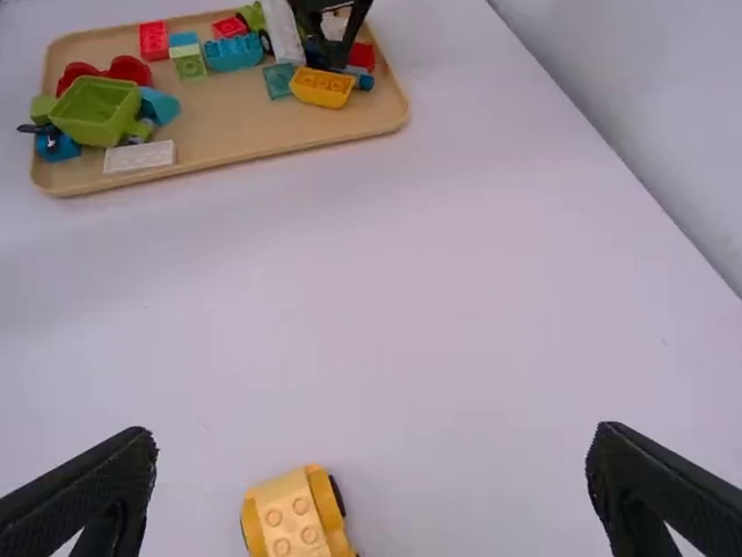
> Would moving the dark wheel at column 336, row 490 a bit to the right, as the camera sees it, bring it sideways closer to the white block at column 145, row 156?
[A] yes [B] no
[B] no
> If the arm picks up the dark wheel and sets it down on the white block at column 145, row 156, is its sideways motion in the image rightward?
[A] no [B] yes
[A] no
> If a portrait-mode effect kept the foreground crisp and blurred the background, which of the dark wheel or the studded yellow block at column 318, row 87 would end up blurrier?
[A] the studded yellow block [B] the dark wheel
[A] the studded yellow block
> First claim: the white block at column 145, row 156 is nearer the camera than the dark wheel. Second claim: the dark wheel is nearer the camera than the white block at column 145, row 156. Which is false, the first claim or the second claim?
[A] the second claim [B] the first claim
[B] the first claim
